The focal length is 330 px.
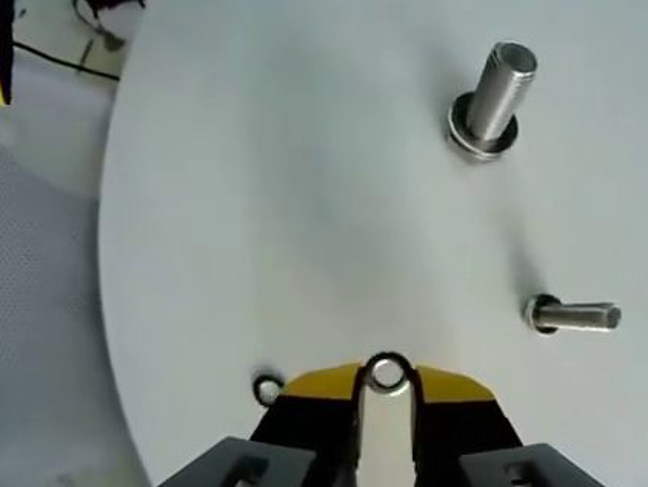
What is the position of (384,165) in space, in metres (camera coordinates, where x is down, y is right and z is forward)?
(-0.038, 0.029, 0.156)

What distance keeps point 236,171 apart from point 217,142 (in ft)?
0.084

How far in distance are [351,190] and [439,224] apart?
0.045 meters

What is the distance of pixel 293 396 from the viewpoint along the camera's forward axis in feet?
0.276

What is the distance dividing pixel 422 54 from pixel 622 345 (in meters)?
0.205

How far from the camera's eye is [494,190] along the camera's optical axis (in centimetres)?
14.3

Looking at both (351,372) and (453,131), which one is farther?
(453,131)

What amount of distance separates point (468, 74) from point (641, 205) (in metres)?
0.132

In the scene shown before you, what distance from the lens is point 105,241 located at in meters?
0.187

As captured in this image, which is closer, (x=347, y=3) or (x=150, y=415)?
(x=150, y=415)

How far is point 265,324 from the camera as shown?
154 mm

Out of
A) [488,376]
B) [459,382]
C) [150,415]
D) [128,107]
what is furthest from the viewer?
[128,107]

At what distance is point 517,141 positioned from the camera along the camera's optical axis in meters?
0.145

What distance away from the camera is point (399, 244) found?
14.8 centimetres

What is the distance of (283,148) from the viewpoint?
0.169 meters

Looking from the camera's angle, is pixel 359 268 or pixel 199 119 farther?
pixel 199 119

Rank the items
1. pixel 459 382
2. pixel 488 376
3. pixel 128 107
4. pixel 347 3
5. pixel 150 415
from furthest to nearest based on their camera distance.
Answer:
pixel 128 107 → pixel 347 3 → pixel 150 415 → pixel 488 376 → pixel 459 382

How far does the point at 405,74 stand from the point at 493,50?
0.083 meters

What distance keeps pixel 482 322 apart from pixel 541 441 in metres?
0.075

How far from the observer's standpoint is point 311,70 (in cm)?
17.7

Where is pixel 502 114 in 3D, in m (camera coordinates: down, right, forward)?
(-0.052, 0.071, 0.110)

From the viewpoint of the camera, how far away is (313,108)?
0.561 ft

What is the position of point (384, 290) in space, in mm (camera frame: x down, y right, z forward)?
(21, 27, 145)
